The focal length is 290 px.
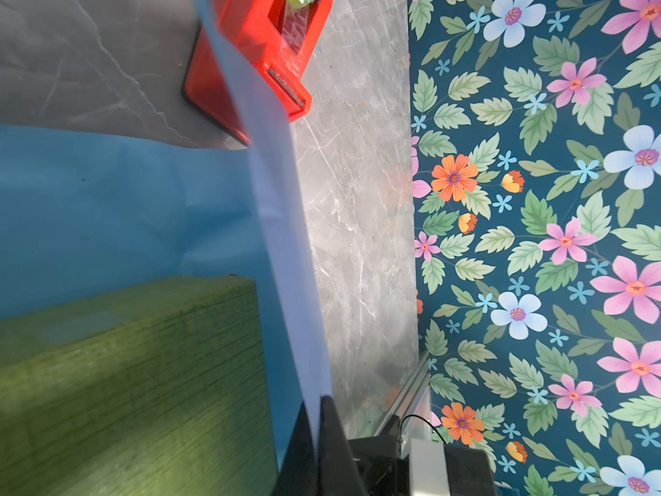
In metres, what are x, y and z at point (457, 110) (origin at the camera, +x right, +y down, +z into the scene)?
(0.253, -0.258, 0.586)

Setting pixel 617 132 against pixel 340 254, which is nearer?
pixel 340 254

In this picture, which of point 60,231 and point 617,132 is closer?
point 60,231

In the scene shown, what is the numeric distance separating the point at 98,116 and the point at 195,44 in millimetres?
85

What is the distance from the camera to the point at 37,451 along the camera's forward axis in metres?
0.072

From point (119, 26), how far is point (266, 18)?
81 mm

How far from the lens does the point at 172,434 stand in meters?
0.103

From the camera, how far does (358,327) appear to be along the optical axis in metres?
0.391

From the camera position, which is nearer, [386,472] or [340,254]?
[386,472]

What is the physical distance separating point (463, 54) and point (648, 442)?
2.325 ft

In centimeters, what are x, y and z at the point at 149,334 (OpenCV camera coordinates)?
(-6.2, 2.7, 9.5)

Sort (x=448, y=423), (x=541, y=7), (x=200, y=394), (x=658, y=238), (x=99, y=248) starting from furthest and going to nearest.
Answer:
(x=448, y=423)
(x=541, y=7)
(x=658, y=238)
(x=99, y=248)
(x=200, y=394)

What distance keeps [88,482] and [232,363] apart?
54 mm

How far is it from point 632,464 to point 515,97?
2.061 ft

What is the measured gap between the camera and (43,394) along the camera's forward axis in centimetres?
7.3

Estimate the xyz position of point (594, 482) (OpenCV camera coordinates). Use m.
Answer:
(0.482, 0.398, 0.540)

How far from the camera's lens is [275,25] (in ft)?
0.597

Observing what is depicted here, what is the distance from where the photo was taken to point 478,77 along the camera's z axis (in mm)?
558

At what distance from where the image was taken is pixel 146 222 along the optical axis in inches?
6.44

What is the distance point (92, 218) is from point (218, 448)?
121 mm

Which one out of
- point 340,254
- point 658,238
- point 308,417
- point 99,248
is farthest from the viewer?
point 658,238

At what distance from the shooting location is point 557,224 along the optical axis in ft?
1.720

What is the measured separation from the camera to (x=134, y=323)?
0.303 ft
